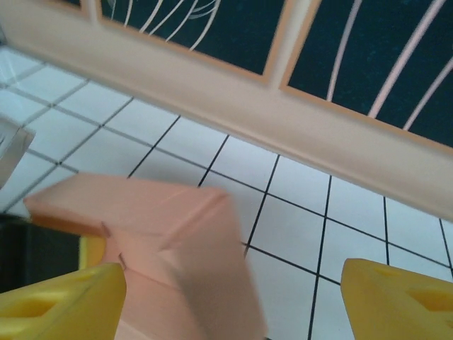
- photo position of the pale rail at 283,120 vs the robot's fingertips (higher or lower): higher
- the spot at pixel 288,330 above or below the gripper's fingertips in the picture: below
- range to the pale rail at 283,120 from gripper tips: 441 millimetres
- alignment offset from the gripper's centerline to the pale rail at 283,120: right 99 millimetres; down 68 millimetres
